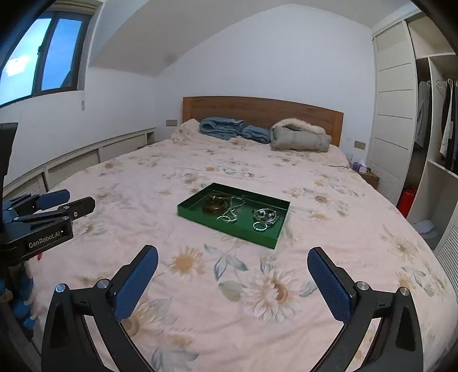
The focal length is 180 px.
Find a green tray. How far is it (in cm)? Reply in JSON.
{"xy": [245, 231], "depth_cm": 43.2}
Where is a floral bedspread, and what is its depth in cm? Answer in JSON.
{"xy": [225, 302], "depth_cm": 27.6}
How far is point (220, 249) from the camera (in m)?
0.405
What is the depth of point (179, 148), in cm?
135.0
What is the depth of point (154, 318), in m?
0.226
